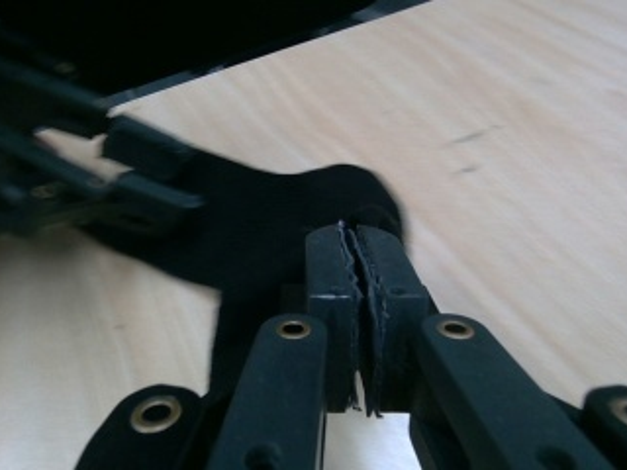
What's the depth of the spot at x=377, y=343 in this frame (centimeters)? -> 7.9 centimeters.
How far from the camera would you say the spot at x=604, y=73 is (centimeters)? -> 26.8 centimeters.
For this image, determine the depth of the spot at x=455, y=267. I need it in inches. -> 7.3 inches.
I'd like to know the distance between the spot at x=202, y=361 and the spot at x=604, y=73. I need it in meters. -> 0.291 meters.
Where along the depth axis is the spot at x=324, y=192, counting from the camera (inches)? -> 8.4 inches.
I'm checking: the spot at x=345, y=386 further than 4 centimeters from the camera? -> Yep.
